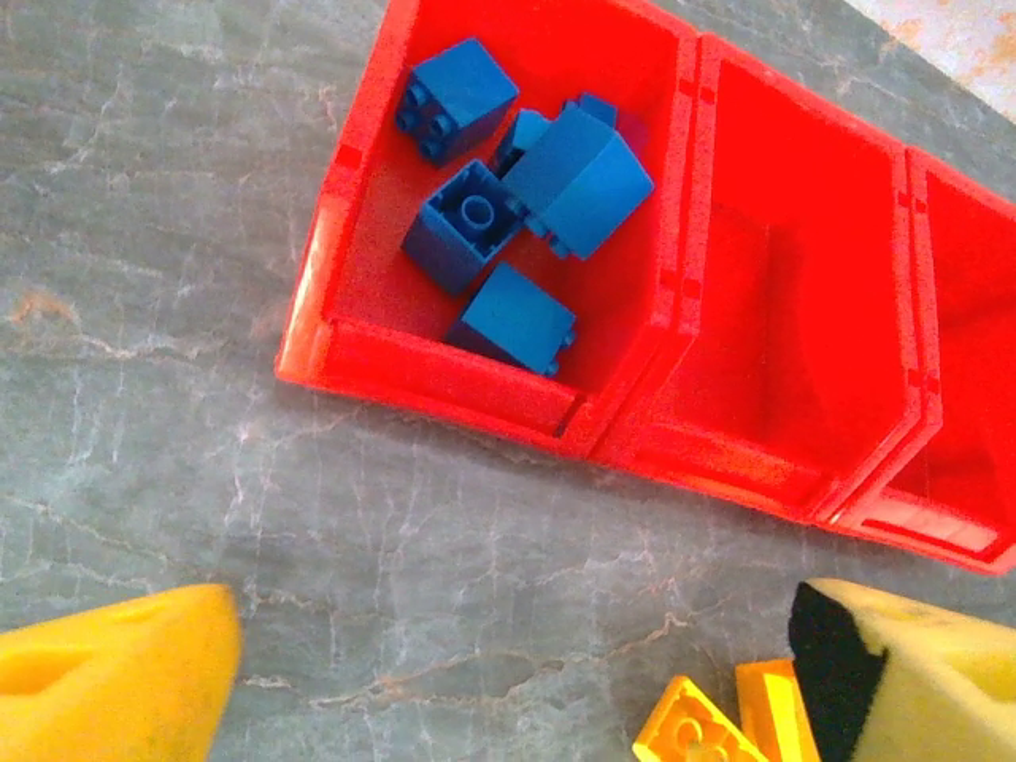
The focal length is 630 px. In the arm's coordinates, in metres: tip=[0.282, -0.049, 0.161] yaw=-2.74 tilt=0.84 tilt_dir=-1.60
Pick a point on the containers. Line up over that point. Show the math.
Containers: pixel (478, 389)
Where the gripper would land: (340, 589)
Gap right in the picture ~ 0.038 m
Gap up in the picture ~ 0.069 m
Picture right, in the arm's axes = (cos(yaw), sin(yaw)) = (cos(-2.74), sin(-2.74)) = (-0.920, -0.391)
Picture up, in the arm's axes = (-sin(yaw), cos(yaw)) = (0.391, -0.920)
Move = gap right * picture right + gap up * picture up = 0.038 * (-0.920, -0.391) + 0.069 * (0.391, -0.920) = (-0.008, -0.078) m
Target = tip + move = (0.282, -0.049) + (-0.008, -0.078) = (0.274, -0.127) m
Distance to move = sqrt((-0.008)**2 + (-0.078)**2) = 0.078 m
Lined up already (within 0.02 m)? 0.078 >= 0.02, so no
